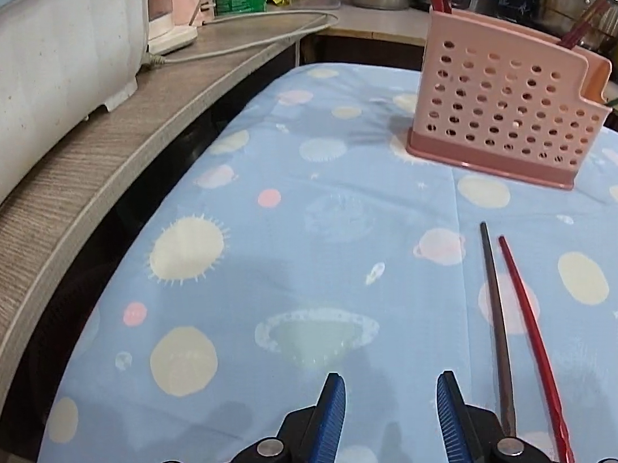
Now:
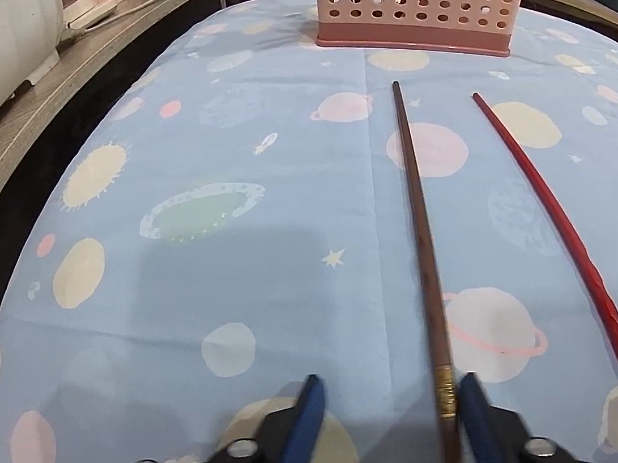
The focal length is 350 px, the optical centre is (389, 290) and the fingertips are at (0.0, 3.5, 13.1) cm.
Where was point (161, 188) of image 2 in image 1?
[271, 295]
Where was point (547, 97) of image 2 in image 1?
[601, 245]
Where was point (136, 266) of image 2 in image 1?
[255, 375]
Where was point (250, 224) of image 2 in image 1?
[368, 361]
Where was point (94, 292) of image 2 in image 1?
[204, 388]
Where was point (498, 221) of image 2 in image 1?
[557, 378]
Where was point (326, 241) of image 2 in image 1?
[432, 387]
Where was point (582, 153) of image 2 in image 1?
out of view
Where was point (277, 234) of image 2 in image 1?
[392, 373]
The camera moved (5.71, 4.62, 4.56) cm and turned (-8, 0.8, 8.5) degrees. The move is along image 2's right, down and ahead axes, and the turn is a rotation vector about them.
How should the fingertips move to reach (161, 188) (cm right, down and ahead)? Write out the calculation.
Match in image 1: (271, 295)
Lens distortion: too large to triangulate
Depth by eye ≈ 16.9 cm
Right of the camera ≈ -13.6 cm
Down from the camera ≈ -6.1 cm
Offset = (right, down, depth) - fingertips = (-13.6, -6.1, 16.9) - (0.0, 3.5, 13.1) = (-13.6, -9.6, 3.8) cm
Between the fingers? no
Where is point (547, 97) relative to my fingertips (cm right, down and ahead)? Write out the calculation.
Match in image 1: (601, 245)
Lens distortion: too large to triangulate
Depth by eye ≈ 23.1 cm
Right of the camera ≈ 12.8 cm
Down from the camera ≈ -15.7 cm
Offset = (right, down, depth) - fingertips = (12.8, -15.7, 23.1) - (0.0, 3.5, 13.1) = (12.8, -19.2, 10.0) cm
Between the fingers? no
